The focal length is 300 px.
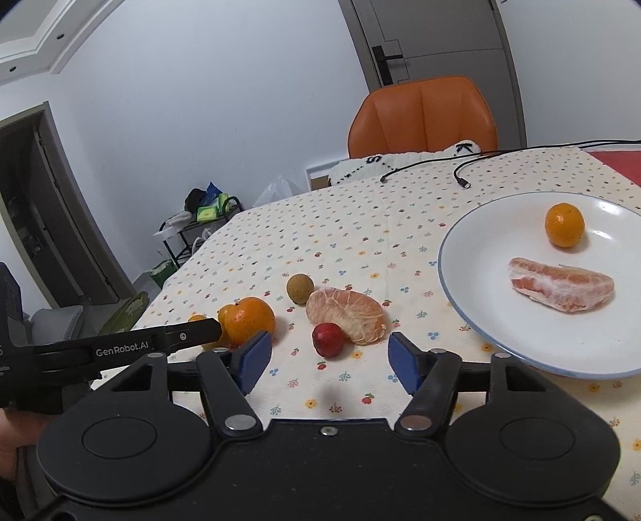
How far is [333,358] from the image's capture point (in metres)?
0.205

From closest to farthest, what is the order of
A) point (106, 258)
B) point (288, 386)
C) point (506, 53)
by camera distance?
point (288, 386) → point (506, 53) → point (106, 258)

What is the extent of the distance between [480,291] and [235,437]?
190 mm

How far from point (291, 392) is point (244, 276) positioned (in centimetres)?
19.3

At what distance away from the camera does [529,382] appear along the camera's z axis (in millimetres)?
69

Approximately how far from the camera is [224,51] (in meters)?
1.368

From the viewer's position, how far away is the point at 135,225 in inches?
85.16

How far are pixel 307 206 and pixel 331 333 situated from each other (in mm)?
332

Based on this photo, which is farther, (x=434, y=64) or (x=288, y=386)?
(x=434, y=64)

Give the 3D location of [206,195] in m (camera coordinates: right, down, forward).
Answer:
(-0.804, -0.457, 1.793)

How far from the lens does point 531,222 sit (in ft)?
0.738

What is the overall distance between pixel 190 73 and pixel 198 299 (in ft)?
5.983

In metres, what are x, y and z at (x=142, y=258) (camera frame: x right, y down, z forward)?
(-1.720, -0.070, 2.357)

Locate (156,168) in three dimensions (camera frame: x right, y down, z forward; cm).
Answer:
(-126.9, -71.0, 185.1)

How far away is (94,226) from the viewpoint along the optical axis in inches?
78.51

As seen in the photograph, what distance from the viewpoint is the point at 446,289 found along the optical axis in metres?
0.169

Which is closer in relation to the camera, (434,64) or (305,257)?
(305,257)

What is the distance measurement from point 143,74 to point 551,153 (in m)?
2.278

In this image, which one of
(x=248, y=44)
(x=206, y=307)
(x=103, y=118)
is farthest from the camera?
(x=103, y=118)

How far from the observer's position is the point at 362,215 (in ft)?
1.301

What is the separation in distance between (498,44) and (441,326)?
1784mm

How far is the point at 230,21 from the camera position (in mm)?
1248

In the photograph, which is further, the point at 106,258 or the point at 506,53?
the point at 106,258
